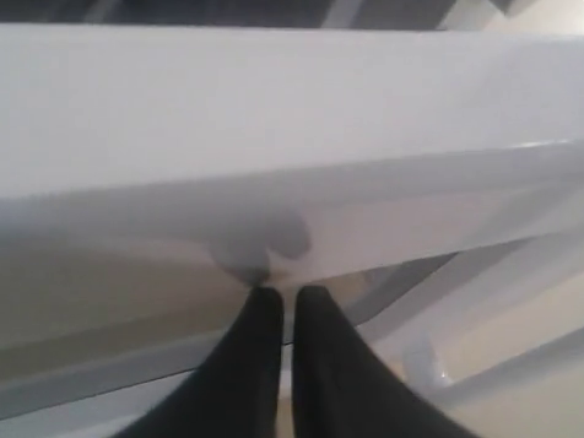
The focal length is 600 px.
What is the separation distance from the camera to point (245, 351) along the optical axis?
91 millimetres

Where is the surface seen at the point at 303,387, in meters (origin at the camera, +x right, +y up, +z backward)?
(0.002, -0.027, -0.099)

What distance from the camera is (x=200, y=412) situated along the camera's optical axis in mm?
73

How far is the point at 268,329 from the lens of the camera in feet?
0.325

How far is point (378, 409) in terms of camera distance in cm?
7.6

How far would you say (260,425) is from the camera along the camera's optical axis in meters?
0.071

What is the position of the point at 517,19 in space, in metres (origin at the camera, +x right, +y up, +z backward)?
(0.220, 0.196, -0.586)

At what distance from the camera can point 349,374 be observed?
8.5 cm

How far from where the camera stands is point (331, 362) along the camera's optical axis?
0.291ft

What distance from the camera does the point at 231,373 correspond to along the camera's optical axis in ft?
0.276

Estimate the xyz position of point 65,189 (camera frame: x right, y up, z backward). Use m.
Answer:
(-0.028, 0.004, -0.076)

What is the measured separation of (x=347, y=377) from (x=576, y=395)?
14.23 inches

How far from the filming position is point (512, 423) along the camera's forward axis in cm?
36.6
